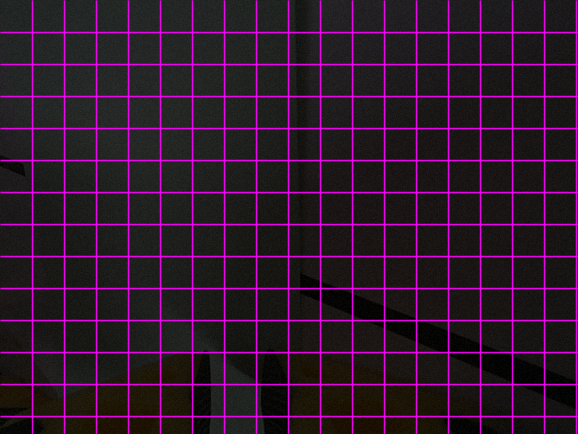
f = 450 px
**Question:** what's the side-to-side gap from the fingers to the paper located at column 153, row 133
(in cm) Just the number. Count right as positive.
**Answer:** -2.0

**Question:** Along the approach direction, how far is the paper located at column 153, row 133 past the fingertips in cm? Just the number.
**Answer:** 2.8

